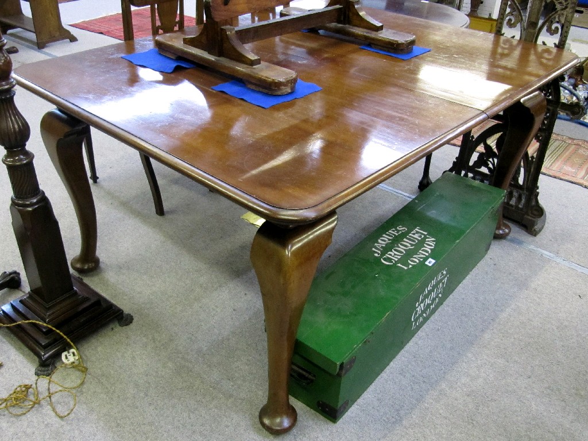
Prompt: the green wooden box vs pixel [370, 215], which is further away
Response: Pixel [370, 215], it's more distant.

Prompt: What distance separates the blue cloth mat at [263, 97] from the camera?
Response: Roughly 8.8 feet from the viewpoint.

Prompt: Distance to pixel [50, 275] exceeds distance to pixel [318, 199] by how much?
Response: Pixel [50, 275] sits 2.2 feet further back.

Prompt: Can you tell how far the mahogany dining table at [293, 140] is from the camera?
Response: The mahogany dining table at [293, 140] sits about 8.0 feet away.

Prompt: Let me check the distance from the mahogany dining table at [293, 140] to the blue cloth mat at [263, 97].
Response: Best guess: 1.0 feet.

Prompt: Depth estimate for pixel [178, 197], please.
Response: 12.7 feet or so.

Prompt: Not the pixel distance, the real one: how far is pixel [370, 215] from the green wooden box at [388, 291]?
Response: It's about 3.4 feet.

